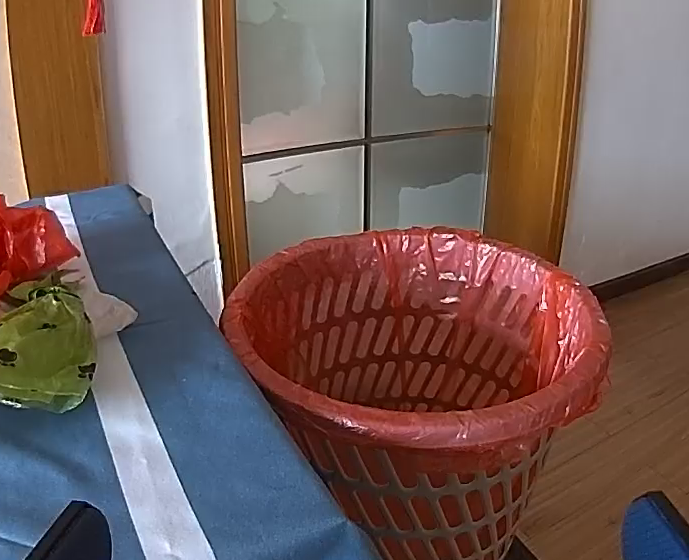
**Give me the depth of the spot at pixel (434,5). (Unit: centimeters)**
160.1

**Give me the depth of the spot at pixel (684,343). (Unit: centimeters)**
176.8

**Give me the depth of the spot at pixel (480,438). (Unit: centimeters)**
32.7

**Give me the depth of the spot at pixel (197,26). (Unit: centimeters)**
105.7

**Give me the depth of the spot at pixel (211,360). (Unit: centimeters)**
36.8

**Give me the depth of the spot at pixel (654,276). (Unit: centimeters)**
213.3

